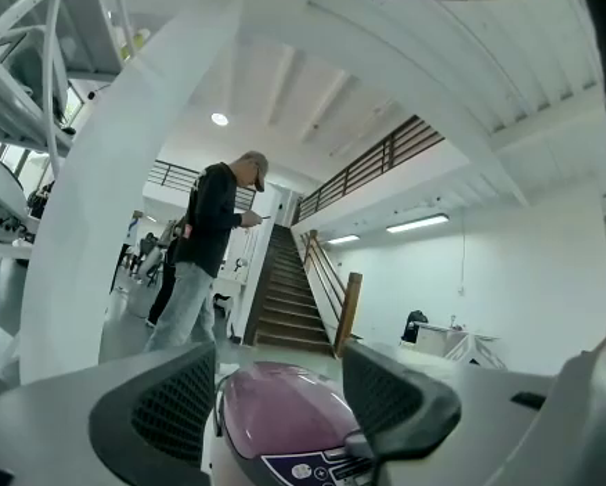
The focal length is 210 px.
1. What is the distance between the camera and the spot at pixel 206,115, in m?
5.68 m
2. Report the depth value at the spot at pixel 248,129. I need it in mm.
6286 mm
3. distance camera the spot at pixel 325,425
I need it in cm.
24 cm
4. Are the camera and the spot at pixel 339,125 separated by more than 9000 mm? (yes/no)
no
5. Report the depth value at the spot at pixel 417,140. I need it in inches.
112 in
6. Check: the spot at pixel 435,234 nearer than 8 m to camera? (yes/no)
yes
